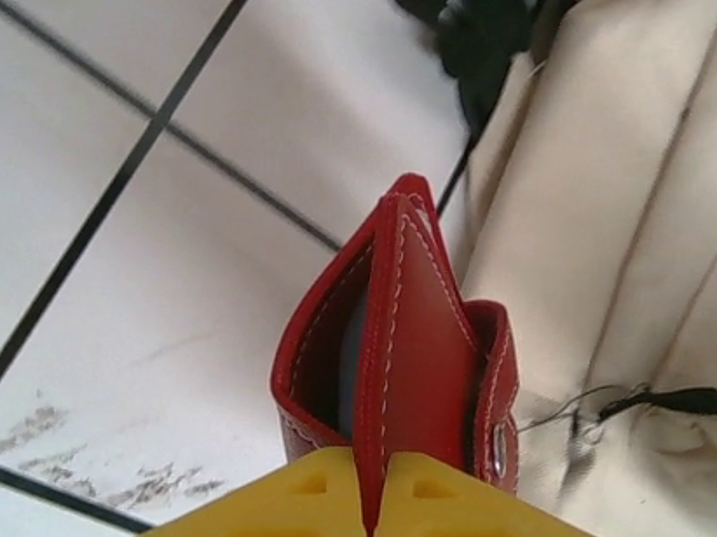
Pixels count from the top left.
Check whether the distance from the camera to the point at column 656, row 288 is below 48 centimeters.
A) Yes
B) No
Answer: A) Yes
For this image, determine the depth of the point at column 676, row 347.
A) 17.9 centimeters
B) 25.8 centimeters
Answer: B) 25.8 centimeters
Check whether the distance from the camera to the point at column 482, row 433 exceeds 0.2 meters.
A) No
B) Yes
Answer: A) No
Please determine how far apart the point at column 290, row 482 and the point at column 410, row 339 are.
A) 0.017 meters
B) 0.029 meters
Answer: B) 0.029 meters
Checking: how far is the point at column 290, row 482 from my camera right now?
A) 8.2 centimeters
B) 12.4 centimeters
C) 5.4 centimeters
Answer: A) 8.2 centimeters
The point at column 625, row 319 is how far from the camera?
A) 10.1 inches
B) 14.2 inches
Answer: A) 10.1 inches
